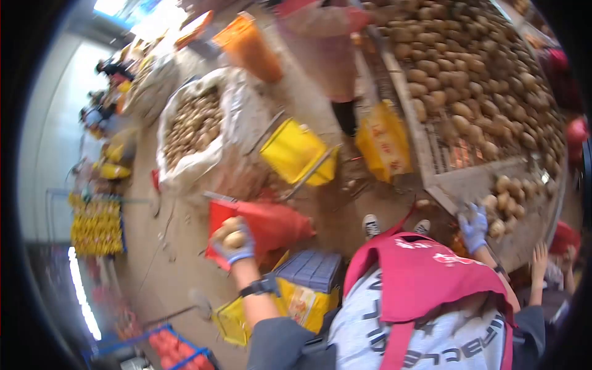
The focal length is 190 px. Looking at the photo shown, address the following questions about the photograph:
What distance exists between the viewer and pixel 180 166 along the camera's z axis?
108.1 cm

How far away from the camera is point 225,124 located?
1.00 m

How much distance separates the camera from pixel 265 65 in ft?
4.75

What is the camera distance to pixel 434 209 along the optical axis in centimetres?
100.0

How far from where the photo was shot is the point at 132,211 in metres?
1.94

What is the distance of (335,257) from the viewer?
3.782 feet

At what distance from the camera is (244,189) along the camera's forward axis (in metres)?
1.28

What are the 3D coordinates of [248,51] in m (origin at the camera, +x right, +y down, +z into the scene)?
(-0.472, -1.071, 1.196)

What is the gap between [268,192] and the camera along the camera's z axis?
145.8cm

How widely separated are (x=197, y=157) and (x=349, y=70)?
966mm

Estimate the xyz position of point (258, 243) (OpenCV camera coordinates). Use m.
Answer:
(-0.261, 0.317, 0.961)

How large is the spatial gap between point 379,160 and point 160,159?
1.88 metres

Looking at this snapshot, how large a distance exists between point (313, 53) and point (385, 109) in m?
0.46

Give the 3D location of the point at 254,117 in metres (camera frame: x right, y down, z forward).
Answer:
(-0.367, -0.473, 1.234)

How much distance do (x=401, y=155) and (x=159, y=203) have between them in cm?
284.5

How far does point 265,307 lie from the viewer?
1.210 feet

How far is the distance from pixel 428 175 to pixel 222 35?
5.009ft

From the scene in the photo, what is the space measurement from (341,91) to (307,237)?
3.185ft
